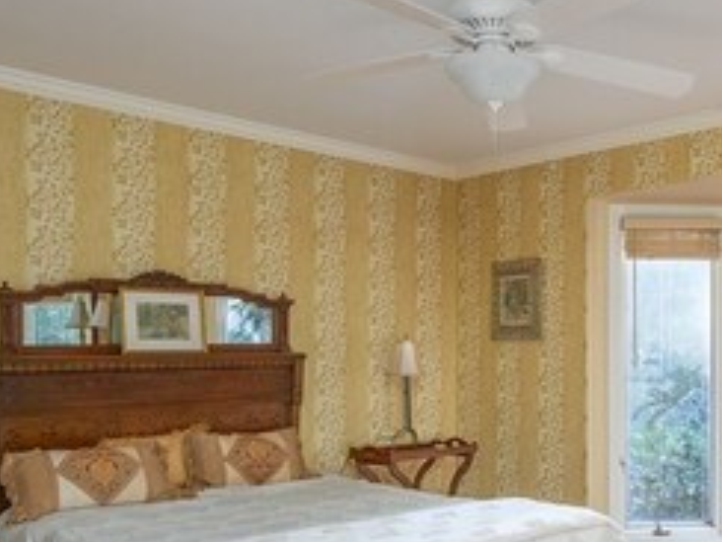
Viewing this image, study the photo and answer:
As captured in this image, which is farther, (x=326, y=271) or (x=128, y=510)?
(x=326, y=271)

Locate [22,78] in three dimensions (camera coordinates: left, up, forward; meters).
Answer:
(1.41, 0.82, 4.36)

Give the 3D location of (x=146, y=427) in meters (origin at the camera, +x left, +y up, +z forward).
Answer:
(0.98, -0.78, 4.45)

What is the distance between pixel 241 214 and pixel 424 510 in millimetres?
2096

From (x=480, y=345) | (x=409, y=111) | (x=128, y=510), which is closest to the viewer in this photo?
(x=128, y=510)

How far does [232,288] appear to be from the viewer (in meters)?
4.83

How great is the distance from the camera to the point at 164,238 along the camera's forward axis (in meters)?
4.72

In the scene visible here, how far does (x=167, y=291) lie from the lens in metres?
4.60

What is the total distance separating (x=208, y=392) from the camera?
15.3 feet

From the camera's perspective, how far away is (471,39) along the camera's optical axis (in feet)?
8.14

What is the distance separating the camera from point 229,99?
4.54m

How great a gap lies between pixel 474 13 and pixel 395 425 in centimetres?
339

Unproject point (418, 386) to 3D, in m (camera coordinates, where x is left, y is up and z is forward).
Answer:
(-0.40, -0.75, 5.49)

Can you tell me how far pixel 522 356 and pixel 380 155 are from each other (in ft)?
4.97

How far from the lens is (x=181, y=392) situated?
15.0 ft

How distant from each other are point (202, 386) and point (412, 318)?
4.76ft

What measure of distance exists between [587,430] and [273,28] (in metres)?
2.71

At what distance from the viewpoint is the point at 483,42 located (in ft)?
8.12

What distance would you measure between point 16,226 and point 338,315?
1686 millimetres

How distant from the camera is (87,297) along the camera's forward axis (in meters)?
4.43

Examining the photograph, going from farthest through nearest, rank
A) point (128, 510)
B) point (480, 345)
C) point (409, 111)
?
point (480, 345), point (409, 111), point (128, 510)

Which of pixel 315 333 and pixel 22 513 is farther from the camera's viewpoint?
pixel 315 333
